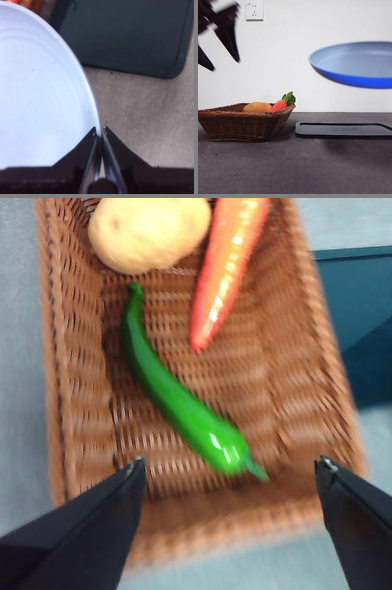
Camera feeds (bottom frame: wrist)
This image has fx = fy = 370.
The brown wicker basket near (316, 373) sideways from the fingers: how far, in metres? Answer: 0.062 metres right.
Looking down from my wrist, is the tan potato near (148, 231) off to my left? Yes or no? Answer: Yes.
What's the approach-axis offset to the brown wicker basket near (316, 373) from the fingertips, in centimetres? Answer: 16.1 centimetres.
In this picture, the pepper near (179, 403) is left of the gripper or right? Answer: Left.
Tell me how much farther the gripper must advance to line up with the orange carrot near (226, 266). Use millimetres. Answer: 199 millimetres.
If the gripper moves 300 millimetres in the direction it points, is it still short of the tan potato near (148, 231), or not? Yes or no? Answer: No.
